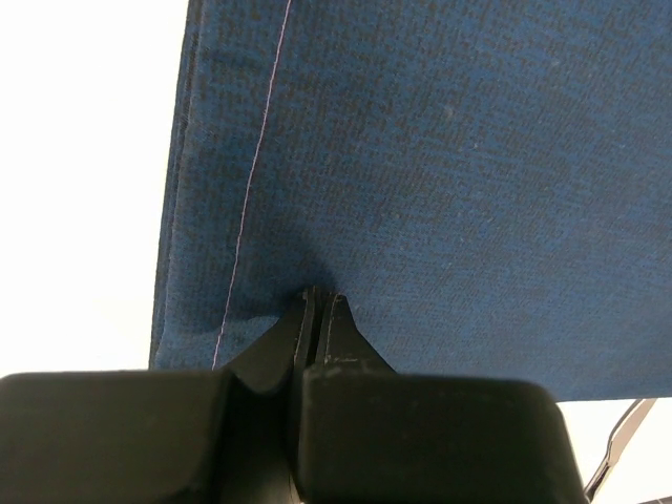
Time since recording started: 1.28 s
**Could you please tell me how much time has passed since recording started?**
1.28 seconds

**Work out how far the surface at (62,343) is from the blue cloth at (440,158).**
13.5 cm

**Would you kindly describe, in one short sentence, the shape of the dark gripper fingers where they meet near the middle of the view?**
They taper to a narrow tip.

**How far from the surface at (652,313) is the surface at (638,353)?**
3.8 cm

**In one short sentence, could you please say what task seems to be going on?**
The gripper seems to be handling a piece of blue fabric.

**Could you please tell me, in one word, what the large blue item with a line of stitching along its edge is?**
Cloth

